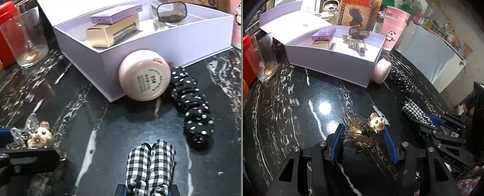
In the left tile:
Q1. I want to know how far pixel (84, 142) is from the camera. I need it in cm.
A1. It's 16.9cm away.

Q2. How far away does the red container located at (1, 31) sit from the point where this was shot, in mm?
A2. Its depth is about 307mm.

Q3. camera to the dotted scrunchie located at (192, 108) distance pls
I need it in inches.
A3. Estimated at 5.7in.

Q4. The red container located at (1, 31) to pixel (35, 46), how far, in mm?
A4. I'd say 81mm.

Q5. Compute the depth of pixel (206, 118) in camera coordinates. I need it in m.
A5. 0.137m, roughly.

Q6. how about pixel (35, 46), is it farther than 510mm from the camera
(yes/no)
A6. no

